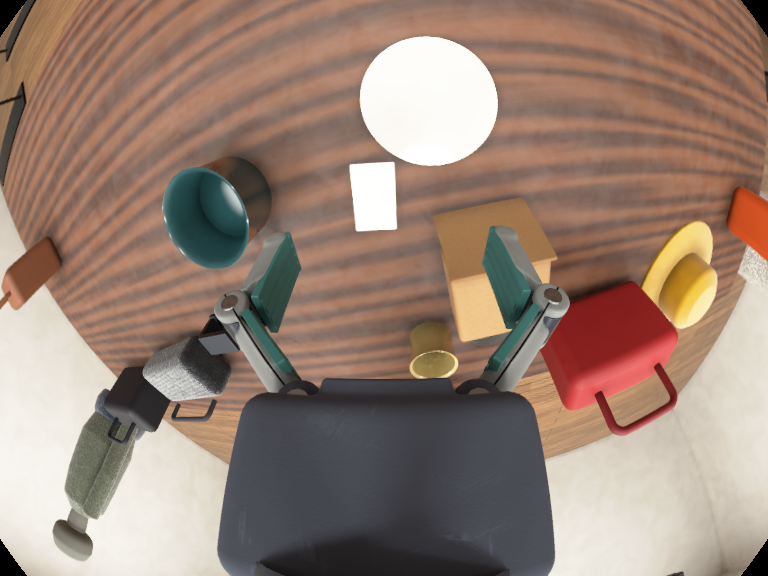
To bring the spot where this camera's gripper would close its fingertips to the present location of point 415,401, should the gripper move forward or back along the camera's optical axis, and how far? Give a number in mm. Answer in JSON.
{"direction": "back", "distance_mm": 79}

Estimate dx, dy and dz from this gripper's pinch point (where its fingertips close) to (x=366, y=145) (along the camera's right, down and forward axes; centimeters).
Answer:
(-2.6, -16.6, 19.4)

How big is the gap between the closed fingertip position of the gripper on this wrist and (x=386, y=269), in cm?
30.8

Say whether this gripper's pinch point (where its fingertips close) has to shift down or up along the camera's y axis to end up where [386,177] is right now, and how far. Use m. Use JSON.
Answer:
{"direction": "up", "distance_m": 0.127}

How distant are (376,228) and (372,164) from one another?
9.5 cm

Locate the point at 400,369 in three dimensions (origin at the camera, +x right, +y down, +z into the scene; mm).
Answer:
(37, 181, 594)

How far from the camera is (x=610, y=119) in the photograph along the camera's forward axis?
265mm

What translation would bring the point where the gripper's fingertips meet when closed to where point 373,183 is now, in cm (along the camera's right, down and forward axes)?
(-1.7, -12.0, 22.1)

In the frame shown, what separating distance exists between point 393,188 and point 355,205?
0.192ft

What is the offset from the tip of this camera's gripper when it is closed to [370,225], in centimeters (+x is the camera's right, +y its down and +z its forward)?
(-2.3, -7.0, 25.8)

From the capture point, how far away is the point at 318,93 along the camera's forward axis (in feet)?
0.939

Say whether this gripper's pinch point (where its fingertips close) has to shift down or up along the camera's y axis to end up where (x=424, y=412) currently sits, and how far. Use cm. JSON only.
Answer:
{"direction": "down", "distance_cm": 4.7}

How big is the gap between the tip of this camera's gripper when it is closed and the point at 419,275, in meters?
0.317

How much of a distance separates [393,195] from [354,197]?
0.177 ft

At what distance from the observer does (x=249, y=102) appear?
0.287 metres

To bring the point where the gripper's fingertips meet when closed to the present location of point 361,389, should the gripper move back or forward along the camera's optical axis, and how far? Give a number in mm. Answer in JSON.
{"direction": "back", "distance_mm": 73}

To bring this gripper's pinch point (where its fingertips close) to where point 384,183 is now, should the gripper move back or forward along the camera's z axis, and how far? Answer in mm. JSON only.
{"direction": "forward", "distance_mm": 221}

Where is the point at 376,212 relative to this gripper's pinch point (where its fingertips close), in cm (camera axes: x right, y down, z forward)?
(-1.4, -8.6, 24.6)

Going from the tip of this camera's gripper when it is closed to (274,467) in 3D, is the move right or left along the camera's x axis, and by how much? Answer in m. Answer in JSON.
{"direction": "left", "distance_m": 0.025}

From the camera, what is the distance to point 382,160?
0.341m
